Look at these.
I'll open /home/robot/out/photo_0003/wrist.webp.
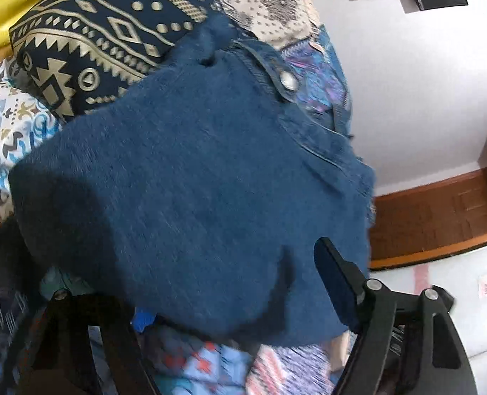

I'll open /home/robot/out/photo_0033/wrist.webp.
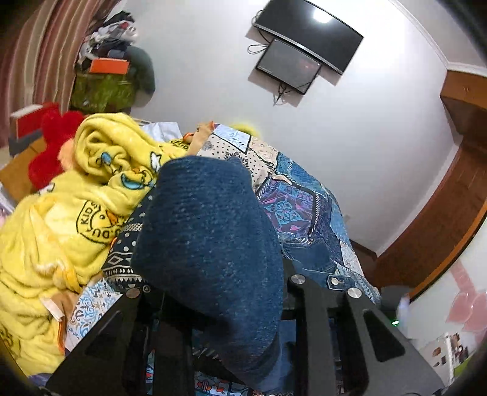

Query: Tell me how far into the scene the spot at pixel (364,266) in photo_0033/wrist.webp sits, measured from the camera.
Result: ~1631 millimeters
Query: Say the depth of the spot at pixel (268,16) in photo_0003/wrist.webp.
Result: ~293 millimeters
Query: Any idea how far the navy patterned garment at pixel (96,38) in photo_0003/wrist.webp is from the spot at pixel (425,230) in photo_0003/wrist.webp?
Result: ~2292 millimeters
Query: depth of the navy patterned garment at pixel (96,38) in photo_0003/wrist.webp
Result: ~70 millimeters
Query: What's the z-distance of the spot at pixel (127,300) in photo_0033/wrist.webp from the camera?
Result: ~61 millimeters
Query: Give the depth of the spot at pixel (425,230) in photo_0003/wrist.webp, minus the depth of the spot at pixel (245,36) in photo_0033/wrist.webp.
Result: 489 millimeters
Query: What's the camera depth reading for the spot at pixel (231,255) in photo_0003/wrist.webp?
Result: ~113 millimeters
